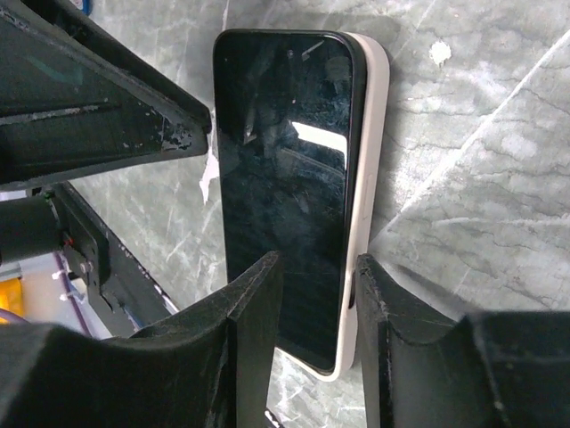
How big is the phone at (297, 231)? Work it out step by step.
Actual size ≈ 14.3 cm
Edge pixels: (295, 360), (302, 31)
Size in the image = √((302 - 295)² + (360 - 31)²) = 329 px
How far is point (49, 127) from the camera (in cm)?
14.1
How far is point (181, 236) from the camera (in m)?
0.267
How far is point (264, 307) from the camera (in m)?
0.106
